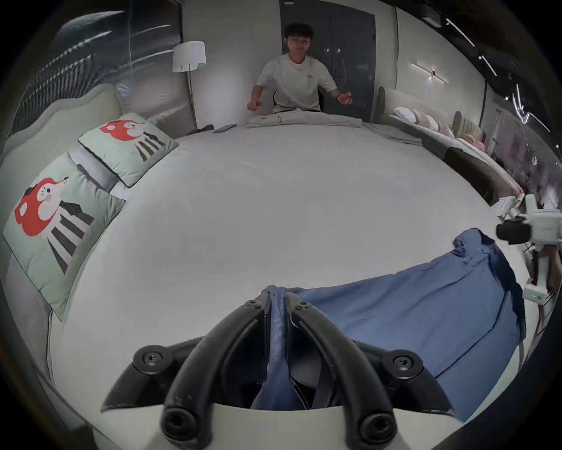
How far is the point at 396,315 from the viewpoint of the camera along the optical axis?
5.86 inches

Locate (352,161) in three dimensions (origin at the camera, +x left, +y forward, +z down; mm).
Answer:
(-217, 458, -193)

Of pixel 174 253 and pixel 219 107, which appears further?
pixel 219 107

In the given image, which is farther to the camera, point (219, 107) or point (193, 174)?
point (219, 107)

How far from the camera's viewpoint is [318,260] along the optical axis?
9.14 inches

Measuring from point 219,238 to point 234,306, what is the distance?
0.122m

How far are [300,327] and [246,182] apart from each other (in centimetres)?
36.0

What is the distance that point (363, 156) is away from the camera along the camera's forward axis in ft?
1.603

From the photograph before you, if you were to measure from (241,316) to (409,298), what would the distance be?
8.25 inches

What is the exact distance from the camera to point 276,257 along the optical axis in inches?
9.42

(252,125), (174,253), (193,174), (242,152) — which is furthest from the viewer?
(252,125)

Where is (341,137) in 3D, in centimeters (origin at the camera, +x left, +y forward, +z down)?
(-26.4, 63.6, -38.2)

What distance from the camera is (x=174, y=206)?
34.0 centimetres

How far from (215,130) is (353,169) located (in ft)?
2.626

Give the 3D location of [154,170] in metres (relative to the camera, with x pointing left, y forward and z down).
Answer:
(0.516, 0.523, -0.218)

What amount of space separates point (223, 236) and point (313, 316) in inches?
9.02

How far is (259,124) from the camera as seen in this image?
0.792m

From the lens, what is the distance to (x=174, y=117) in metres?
1.414

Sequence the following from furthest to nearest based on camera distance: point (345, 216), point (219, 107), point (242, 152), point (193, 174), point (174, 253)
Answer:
point (219, 107), point (242, 152), point (193, 174), point (345, 216), point (174, 253)

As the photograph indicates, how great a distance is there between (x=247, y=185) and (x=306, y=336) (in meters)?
0.356

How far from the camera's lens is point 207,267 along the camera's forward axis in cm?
23.0

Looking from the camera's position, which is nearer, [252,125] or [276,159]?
[276,159]

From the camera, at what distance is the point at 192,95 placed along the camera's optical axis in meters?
1.599
